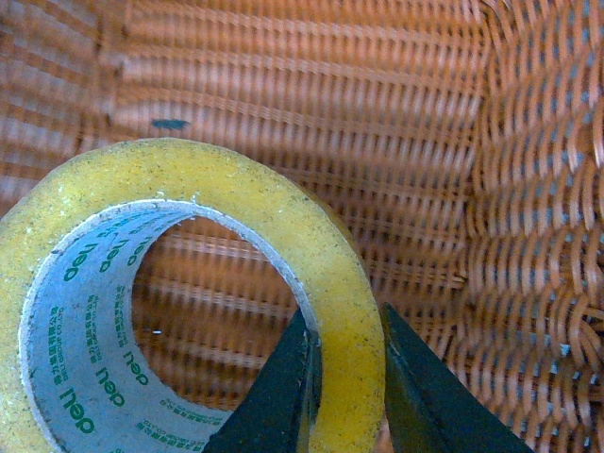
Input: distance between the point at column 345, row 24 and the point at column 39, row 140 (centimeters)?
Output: 14 cm
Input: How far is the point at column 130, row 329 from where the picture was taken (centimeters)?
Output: 15 cm
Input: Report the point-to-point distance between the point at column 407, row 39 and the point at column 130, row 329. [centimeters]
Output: 17 cm
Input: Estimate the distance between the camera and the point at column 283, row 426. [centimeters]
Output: 6 cm
